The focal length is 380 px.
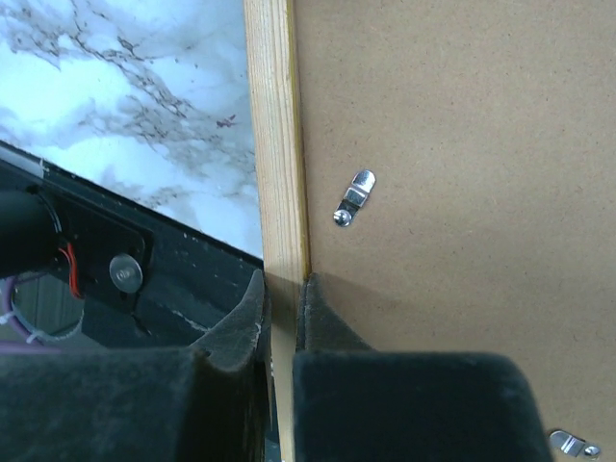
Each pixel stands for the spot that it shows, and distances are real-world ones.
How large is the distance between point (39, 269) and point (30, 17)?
18.4cm

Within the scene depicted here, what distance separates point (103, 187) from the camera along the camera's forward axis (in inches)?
11.13

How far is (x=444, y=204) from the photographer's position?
13.4cm

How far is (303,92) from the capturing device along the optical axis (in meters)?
0.135

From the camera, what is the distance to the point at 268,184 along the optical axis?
0.132m

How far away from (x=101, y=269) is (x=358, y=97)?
24.7 cm

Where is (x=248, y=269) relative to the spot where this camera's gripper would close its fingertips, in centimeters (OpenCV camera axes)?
(-3.6, 0.5, 10.6)

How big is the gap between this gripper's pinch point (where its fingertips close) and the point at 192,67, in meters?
0.168

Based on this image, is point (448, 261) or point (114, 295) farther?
point (114, 295)

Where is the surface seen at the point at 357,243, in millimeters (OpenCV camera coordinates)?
(18, 3, 143)

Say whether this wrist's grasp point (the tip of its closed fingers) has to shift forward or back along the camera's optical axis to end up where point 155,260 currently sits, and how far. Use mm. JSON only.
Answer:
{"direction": "forward", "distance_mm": 129}

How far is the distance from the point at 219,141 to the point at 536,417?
23.7 cm

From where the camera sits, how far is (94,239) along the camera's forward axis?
28.3cm

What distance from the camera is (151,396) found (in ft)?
0.112

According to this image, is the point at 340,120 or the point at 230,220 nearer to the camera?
the point at 340,120

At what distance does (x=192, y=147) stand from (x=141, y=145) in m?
0.042

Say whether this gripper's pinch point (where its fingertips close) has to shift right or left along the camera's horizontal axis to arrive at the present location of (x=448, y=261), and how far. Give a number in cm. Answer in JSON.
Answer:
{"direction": "right", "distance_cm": 5.6}

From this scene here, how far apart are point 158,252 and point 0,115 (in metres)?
0.174

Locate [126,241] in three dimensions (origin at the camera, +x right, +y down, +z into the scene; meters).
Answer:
(-0.135, 0.005, 0.274)

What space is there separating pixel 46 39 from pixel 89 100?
0.054 m

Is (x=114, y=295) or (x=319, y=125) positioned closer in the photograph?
(x=319, y=125)

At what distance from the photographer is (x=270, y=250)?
0.446ft

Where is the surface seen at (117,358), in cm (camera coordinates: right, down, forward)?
(-1.7, 1.1, 3.3)

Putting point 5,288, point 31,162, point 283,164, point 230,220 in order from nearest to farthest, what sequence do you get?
1. point 283,164
2. point 230,220
3. point 31,162
4. point 5,288

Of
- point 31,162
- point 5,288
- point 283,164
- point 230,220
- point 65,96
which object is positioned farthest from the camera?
point 5,288

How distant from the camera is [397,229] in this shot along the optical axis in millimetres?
139

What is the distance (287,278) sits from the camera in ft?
0.444
